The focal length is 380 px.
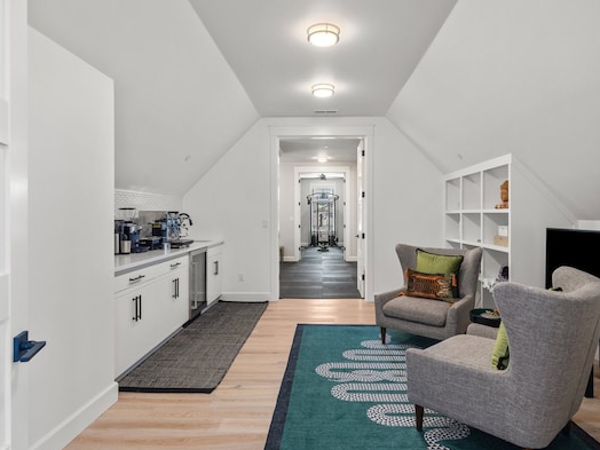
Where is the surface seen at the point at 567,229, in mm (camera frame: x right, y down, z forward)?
(2090, 36, 2854)

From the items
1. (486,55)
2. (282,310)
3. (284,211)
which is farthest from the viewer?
(284,211)

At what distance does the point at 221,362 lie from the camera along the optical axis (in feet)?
10.5

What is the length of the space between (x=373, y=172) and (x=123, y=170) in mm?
3114

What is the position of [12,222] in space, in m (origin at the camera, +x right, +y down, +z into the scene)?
(-0.70, -0.01, 0.96)

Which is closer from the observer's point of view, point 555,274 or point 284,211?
point 555,274

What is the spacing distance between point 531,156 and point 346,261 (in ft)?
22.9

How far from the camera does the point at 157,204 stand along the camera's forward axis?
15.8 feet

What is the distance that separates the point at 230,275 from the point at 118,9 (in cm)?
378

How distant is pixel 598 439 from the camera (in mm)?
2030

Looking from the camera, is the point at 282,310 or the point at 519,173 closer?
the point at 519,173

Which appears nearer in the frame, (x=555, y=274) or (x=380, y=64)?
(x=555, y=274)

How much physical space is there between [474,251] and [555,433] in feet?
6.23

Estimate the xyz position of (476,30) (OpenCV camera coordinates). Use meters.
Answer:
(1.17, -1.28, 2.43)

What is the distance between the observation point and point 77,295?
221 centimetres

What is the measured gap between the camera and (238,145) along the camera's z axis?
5430 mm

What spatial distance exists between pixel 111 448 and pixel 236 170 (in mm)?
3898

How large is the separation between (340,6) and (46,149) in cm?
196

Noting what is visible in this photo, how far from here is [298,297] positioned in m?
5.65

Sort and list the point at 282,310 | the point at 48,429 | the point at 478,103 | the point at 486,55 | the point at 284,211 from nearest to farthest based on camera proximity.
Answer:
1. the point at 48,429
2. the point at 486,55
3. the point at 478,103
4. the point at 282,310
5. the point at 284,211

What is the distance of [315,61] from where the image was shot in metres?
3.42

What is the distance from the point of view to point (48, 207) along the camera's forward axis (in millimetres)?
1985

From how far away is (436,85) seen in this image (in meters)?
3.44
